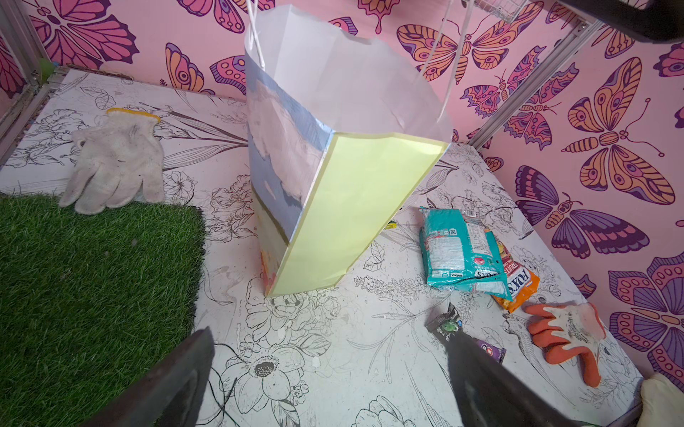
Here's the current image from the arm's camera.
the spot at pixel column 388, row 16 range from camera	21 inches
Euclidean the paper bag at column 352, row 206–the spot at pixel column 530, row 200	32 inches
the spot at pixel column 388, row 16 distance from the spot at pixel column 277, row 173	21 inches
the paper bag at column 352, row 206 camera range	9 inches
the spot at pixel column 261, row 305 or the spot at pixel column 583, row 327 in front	the spot at pixel column 261, row 305
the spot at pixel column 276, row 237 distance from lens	10 inches
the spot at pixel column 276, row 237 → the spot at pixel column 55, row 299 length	10 inches
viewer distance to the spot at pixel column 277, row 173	8 inches
